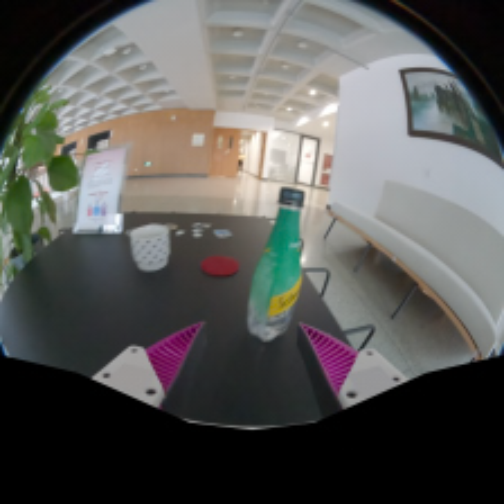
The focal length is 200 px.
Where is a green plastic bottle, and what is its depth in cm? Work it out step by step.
Location: (277, 271)
Endpoints: (259, 260), (301, 270)
Span in pixels = √((301 − 259)² + (270 − 260)²) = 43 px
True span ≈ 5.2 cm
Depth = focal length × true span / span in pixels = 200 × 5.2 / 43 = 24.2 cm
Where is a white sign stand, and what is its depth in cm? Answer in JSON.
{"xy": [100, 194], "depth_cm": 52.5}
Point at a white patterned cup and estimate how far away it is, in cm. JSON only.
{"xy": [151, 246], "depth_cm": 37.3}
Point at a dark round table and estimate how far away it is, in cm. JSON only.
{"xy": [136, 316], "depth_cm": 27.1}
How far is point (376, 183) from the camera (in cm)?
204.4
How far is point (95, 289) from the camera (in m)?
0.299
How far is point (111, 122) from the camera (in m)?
4.740
